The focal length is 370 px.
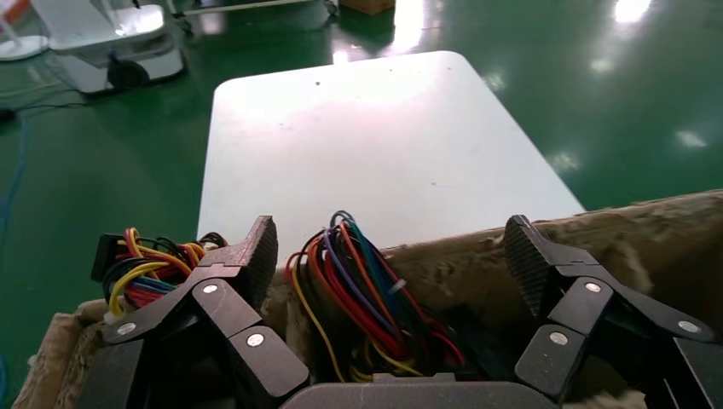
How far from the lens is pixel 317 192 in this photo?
2.167ft
